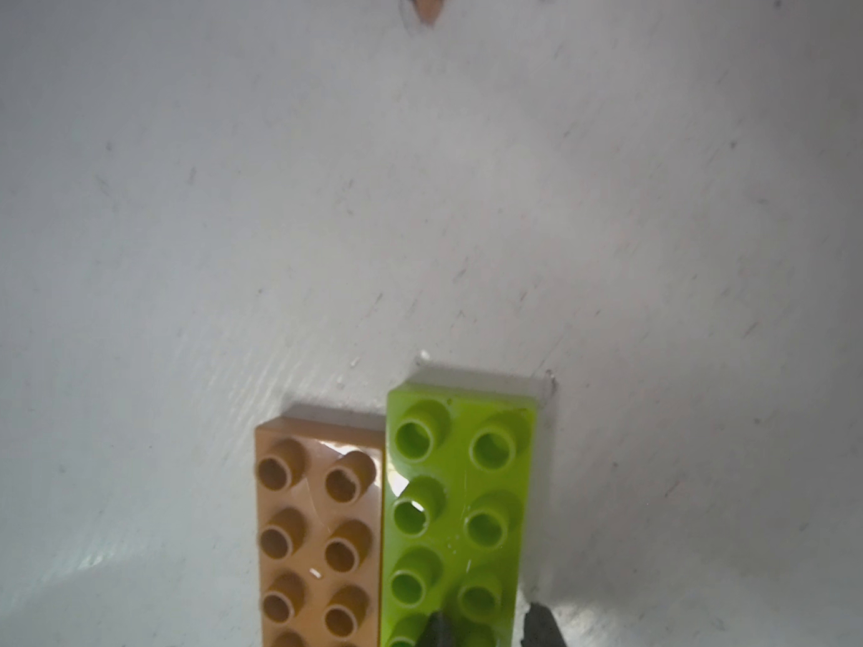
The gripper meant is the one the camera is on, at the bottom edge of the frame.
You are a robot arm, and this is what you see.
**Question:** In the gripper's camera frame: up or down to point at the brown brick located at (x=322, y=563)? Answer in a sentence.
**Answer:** To line up on the brown brick located at (x=322, y=563), the camera view shows the gripper should go up.

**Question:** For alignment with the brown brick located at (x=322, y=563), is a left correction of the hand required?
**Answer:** yes

